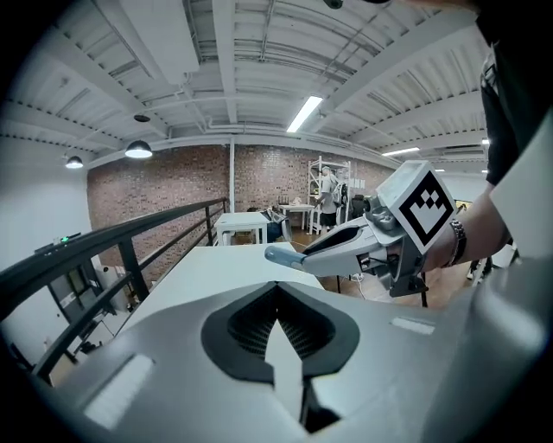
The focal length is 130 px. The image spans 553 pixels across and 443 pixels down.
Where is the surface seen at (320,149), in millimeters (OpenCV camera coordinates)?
(1269, -2086, 3455)

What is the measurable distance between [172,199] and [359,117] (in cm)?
491.3

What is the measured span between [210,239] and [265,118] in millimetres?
2907

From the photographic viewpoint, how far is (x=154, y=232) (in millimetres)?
2684

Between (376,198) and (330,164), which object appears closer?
(376,198)

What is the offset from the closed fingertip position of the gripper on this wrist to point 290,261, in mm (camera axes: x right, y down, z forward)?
(12, 6, 73)

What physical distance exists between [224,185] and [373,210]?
333.4 cm

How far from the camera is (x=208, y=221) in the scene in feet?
5.535

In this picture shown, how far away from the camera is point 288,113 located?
2430 millimetres

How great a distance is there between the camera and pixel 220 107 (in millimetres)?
2020

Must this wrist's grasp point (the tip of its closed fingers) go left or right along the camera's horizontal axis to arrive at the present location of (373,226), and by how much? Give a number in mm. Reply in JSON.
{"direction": "right", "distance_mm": 113}

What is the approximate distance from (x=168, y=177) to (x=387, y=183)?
389.1 cm

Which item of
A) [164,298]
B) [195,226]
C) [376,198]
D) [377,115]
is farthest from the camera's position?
[377,115]

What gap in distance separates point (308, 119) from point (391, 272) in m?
3.406

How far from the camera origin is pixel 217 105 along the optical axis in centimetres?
192.3

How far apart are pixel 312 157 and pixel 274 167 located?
1.186m

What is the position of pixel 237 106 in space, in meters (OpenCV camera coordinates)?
(-0.796, -2.299, 2.100)

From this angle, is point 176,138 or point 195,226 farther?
point 176,138

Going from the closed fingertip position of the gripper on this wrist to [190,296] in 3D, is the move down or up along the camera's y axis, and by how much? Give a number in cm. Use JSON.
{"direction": "down", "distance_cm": 18.3}

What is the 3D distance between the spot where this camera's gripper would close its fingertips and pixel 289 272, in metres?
0.416

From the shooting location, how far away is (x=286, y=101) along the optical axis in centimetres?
200.1

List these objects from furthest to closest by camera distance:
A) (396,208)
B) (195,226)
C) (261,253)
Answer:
(195,226) > (261,253) > (396,208)

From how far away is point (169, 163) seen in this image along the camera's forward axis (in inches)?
101.41

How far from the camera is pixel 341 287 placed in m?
1.435

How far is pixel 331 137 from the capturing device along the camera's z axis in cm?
310.0

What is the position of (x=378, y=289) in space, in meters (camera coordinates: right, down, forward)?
(1.299, 0.877, 1.305)
